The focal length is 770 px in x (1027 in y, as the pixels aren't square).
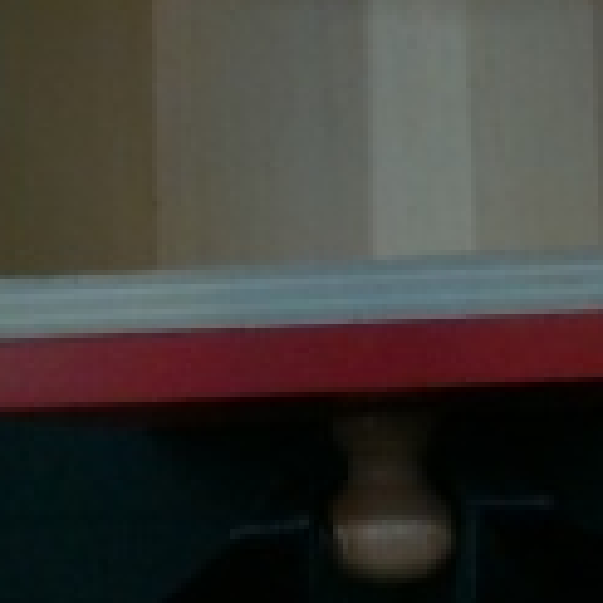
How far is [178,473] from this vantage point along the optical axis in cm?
16.4

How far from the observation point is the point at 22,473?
0.170 meters

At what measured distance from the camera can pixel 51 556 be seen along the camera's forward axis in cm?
16.6

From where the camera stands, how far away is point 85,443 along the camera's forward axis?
0.552ft
